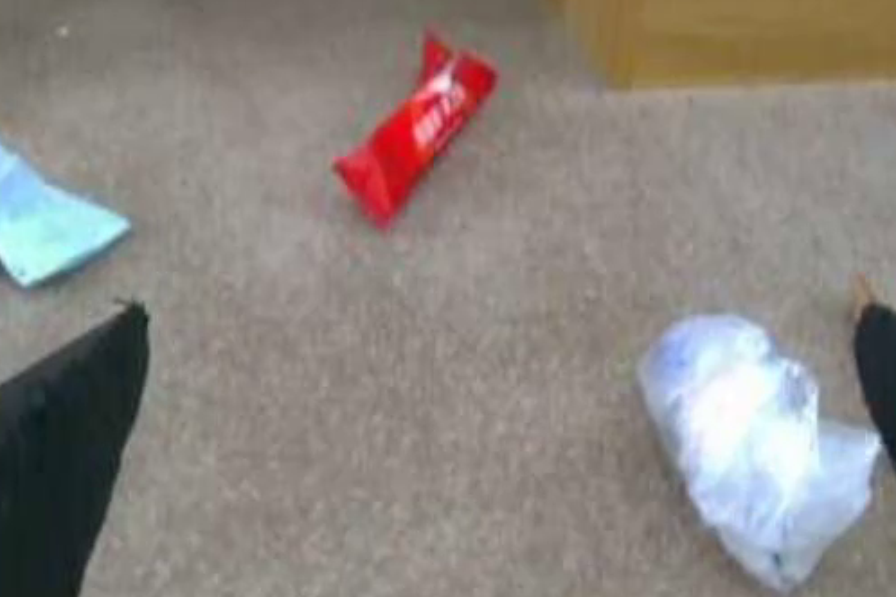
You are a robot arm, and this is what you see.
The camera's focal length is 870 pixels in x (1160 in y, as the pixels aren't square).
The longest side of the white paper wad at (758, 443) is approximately 0.127 metres.
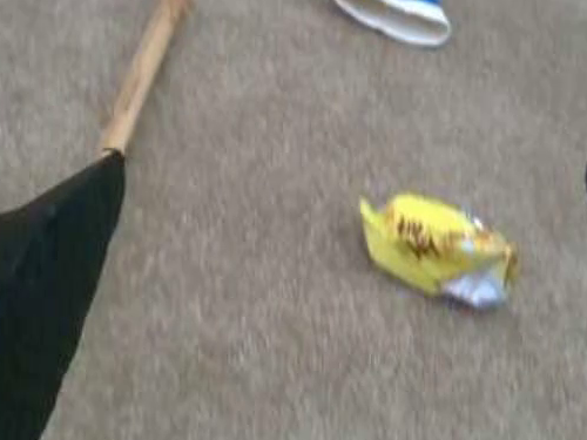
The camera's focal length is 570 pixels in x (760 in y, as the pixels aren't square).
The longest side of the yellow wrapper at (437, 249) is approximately 0.100 metres.
